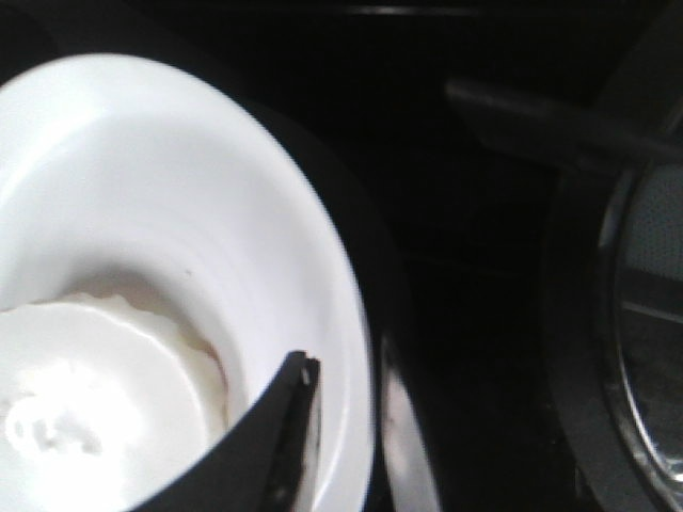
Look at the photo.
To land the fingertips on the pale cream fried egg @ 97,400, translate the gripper 8.4 cm left, 4.0 cm down and 4.9 cm forward.
